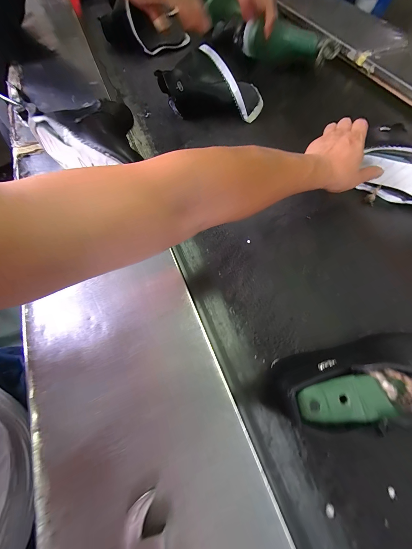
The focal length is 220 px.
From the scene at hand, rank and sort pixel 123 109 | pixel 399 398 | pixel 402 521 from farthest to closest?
1. pixel 123 109
2. pixel 402 521
3. pixel 399 398

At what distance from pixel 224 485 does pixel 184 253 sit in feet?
1.000

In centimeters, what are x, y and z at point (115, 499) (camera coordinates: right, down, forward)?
(-9.1, 22.8, 21.8)

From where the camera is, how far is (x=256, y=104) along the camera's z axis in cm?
52.4

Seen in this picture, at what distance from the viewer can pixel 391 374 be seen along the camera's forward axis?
185 mm

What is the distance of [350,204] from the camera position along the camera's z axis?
0.420m

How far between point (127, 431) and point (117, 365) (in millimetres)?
73

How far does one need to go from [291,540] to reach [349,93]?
0.942 m

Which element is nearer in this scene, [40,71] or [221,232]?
[221,232]

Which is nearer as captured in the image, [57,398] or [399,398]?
[399,398]

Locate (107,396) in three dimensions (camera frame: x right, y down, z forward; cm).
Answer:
(-12.1, 14.9, 26.3)

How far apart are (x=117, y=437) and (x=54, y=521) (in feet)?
0.279

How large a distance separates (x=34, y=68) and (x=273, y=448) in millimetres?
1069

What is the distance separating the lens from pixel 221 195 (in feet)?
0.720

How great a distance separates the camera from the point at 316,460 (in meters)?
0.260

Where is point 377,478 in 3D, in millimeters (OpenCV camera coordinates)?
(200, 237, 250)

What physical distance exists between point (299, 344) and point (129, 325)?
0.803ft

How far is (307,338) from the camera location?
1.048ft

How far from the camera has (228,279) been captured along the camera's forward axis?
36.2cm

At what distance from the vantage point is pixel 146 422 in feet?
0.827

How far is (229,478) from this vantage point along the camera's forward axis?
0.228 m

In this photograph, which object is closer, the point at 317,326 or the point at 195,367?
the point at 195,367

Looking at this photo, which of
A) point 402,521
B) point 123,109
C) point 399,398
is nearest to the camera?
point 399,398
